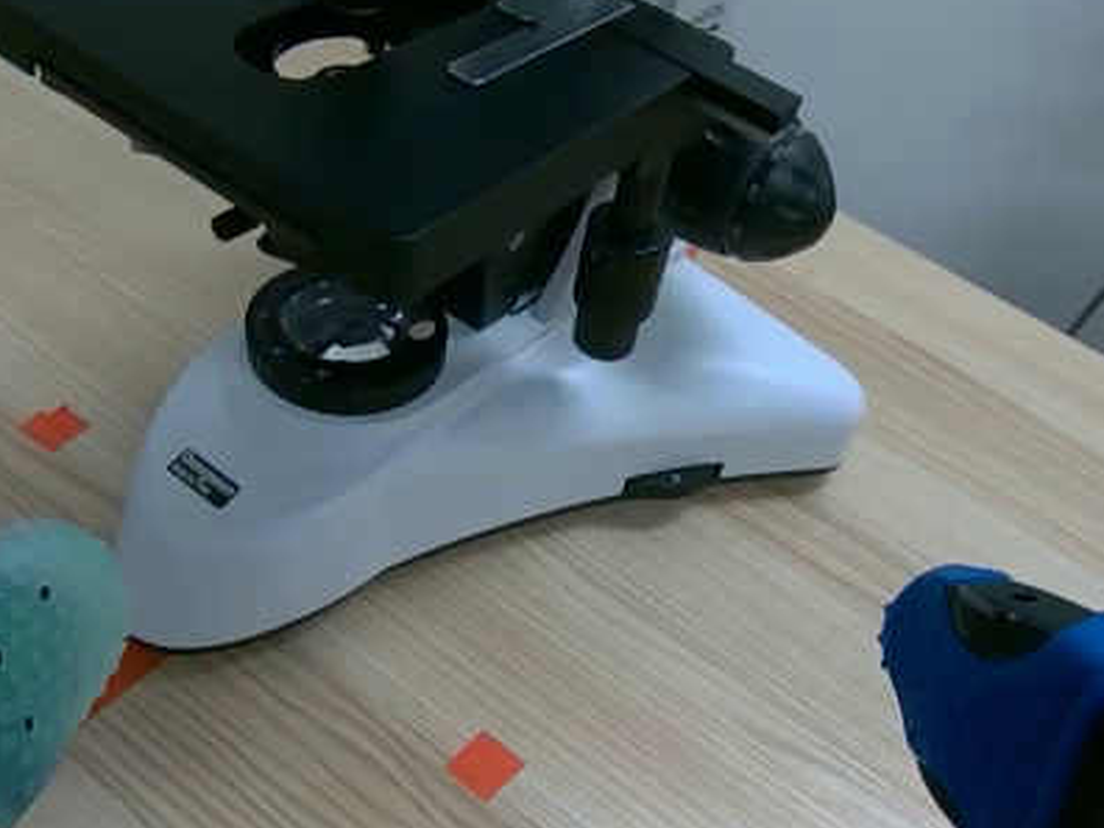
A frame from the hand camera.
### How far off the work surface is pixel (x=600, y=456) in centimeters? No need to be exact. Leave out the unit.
4

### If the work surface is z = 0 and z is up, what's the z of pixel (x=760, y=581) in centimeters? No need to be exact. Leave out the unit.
0

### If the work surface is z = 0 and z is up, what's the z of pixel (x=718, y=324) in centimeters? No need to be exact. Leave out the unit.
6

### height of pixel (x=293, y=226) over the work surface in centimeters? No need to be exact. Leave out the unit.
18

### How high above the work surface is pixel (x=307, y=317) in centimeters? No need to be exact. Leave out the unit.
9

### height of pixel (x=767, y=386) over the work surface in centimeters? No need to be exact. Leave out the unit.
5

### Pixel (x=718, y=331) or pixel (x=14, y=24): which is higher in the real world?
pixel (x=14, y=24)

